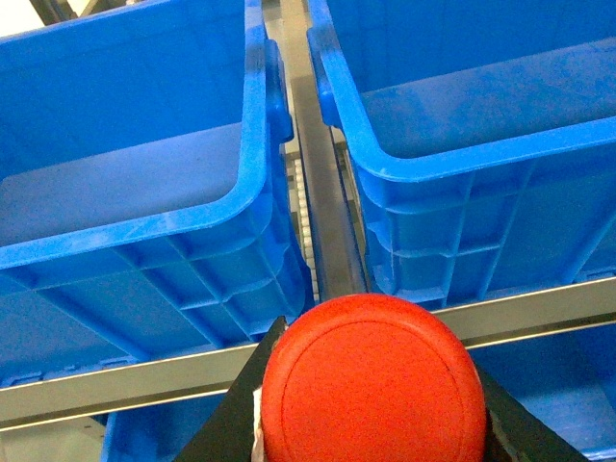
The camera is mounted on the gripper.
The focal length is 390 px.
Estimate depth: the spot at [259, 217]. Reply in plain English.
The spot at [259, 217] lies at roughly 0.199 m from the camera.
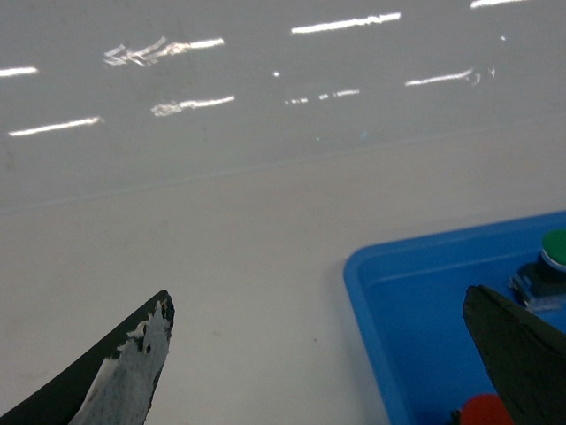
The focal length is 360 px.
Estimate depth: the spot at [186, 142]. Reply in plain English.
The spot at [186, 142] lies at roughly 0.506 m from the camera.
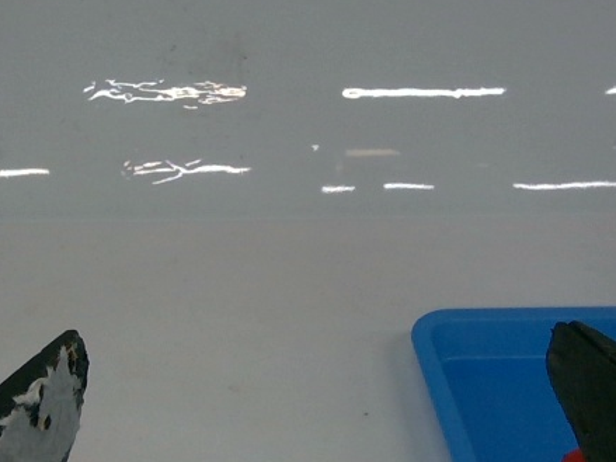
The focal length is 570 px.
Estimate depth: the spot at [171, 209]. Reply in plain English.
The spot at [171, 209] lies at roughly 0.626 m from the camera.
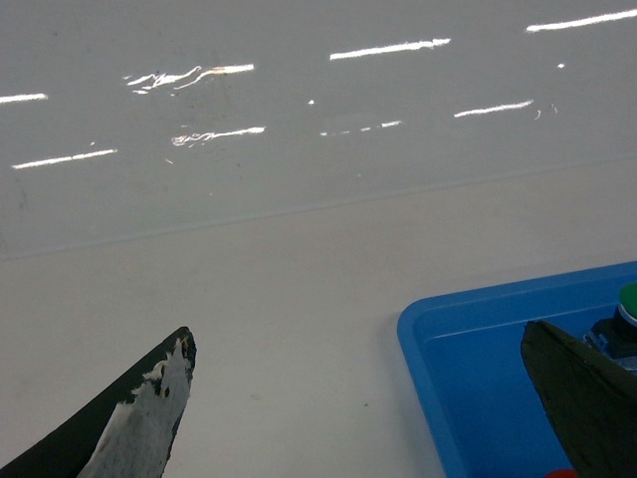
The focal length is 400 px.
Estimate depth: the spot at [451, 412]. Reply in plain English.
The spot at [451, 412] lies at roughly 0.309 m from the camera.
